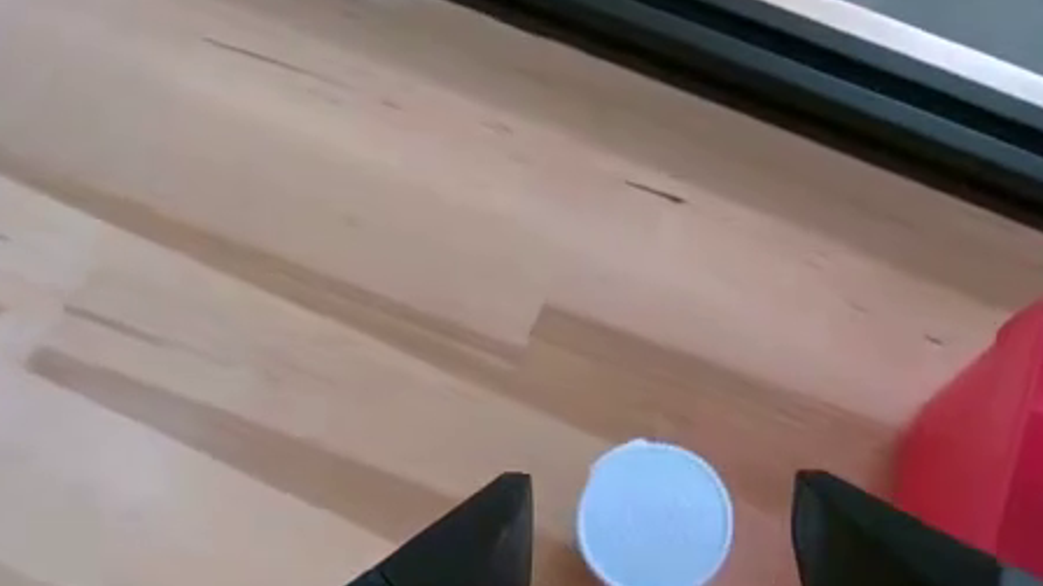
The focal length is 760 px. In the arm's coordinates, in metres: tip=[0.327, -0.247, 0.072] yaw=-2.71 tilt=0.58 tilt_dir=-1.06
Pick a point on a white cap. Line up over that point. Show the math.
White cap: at (656, 500)
Where the gripper would land: (669, 504)
Offset right in the picture: about -0.002 m
Offset up in the picture: about 0.001 m
Picture right, in the arm's axes = (cos(yaw), sin(yaw)) = (cos(-2.71), sin(-2.71)) = (-0.908, -0.418)
Picture up, in the arm's axes = (-sin(yaw), cos(yaw)) = (0.418, -0.908)
Move = offset right * picture right + offset up * picture up = -0.002 * (-0.908, -0.418) + 0.001 * (0.418, -0.908) = (0.002, 0.000) m
Goal = tip + move = (0.327, -0.247) + (0.002, 0.000) = (0.329, -0.247) m
Length of the move = sqrt(0.002^2 + 0.000^2) = 0.002 m
Lined up already (within 0.02 m)? 0.002 < 0.02, so yes
